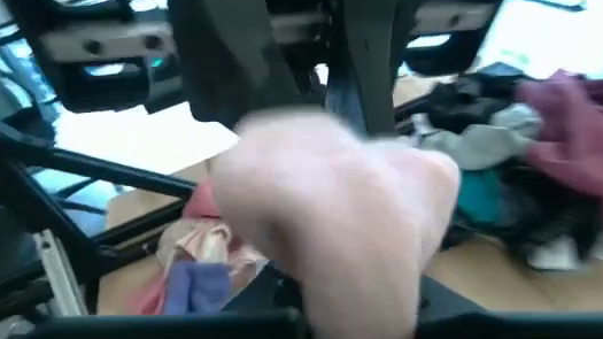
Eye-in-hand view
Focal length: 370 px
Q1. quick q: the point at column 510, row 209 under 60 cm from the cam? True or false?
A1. True.

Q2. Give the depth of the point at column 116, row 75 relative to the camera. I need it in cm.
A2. 15.2 cm, roughly.

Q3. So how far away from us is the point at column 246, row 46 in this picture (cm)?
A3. That's 11.0 cm.

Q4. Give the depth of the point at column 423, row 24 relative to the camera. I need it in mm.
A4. Looks like 153 mm.

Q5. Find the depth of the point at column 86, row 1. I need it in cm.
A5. It's 12.9 cm away.

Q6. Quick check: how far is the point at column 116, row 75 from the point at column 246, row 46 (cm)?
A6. Approximately 7.3 cm.

